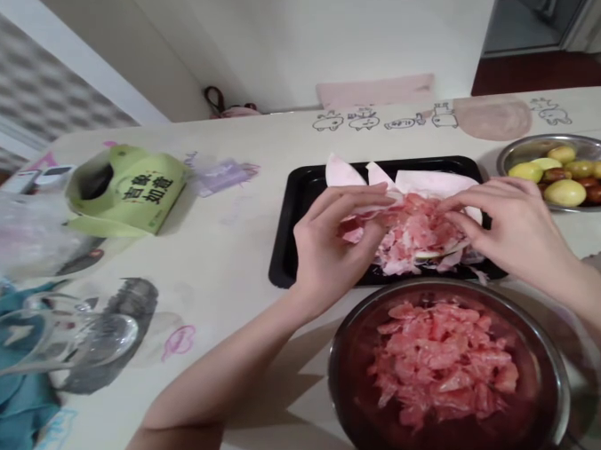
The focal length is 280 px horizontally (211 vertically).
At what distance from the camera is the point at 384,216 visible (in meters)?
0.256

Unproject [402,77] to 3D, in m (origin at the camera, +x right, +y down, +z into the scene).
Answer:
(0.358, -0.704, 0.917)

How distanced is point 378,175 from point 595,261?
0.357 m

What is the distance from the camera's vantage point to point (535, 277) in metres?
0.174

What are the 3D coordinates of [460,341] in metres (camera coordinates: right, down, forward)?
(0.163, 0.161, 0.261)

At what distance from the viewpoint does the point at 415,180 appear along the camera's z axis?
0.414m

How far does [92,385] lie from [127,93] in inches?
35.18

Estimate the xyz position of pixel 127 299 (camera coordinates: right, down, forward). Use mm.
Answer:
(-247, 147, 513)

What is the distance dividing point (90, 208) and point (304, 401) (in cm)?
48.3

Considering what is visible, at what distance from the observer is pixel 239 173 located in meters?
0.582

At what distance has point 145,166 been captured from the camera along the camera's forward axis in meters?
0.588

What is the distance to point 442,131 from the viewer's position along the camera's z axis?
514mm

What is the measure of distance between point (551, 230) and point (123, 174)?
2.115 ft

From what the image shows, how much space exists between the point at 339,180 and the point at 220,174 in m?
0.241

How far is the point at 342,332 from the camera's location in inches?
11.53

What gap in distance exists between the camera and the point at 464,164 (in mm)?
410

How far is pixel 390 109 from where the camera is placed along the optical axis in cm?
60.0
